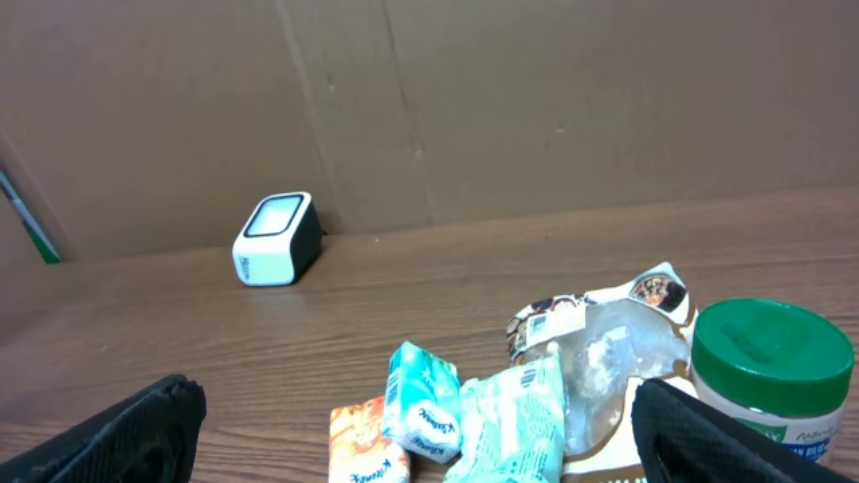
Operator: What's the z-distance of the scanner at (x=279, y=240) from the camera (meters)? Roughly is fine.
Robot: 0.56 meters
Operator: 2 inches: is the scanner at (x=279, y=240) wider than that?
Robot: yep
